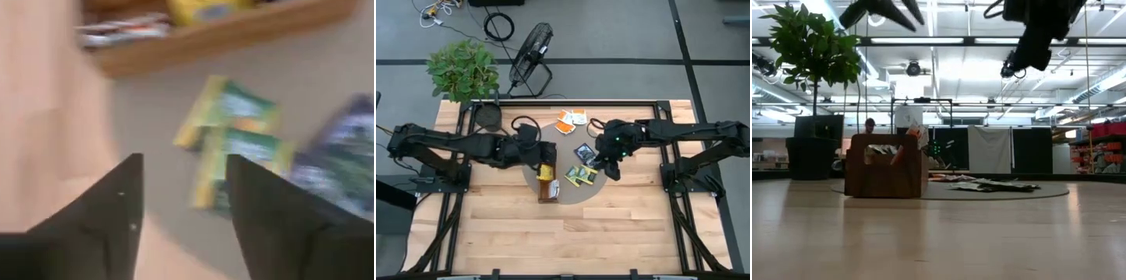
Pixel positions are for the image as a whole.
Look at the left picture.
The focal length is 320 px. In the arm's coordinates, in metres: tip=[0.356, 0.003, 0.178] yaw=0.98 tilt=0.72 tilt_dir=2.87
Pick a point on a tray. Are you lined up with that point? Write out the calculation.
Tray: pixel (229, 26)
Spot straight below the gripper: (227, 197)
Offset right in the picture ≈ 0.015 m
Offset up in the picture ≈ 0.147 m
Picture right, in the arm's axes = (cos(yaw), sin(yaw)) = (cos(0.98), sin(0.98)) = (0.557, 0.830)
Picture up, in the arm's axes = (-sin(yaw), cos(yaw)) = (-0.830, 0.557)
Move = offset right × picture right + offset up × picture up = 0.015 × (0.557, 0.830) + 0.147 × (-0.830, 0.557) = (-0.114, 0.094) m
Goal = tip + move = (0.356, 0.003) + (-0.114, 0.094) = (0.242, 0.097) m
Distance to move = √((-0.114)² + 0.094²) = 0.148 m
Lined up (within 0.02 m)? 0.148 ≥ 0.02, so no
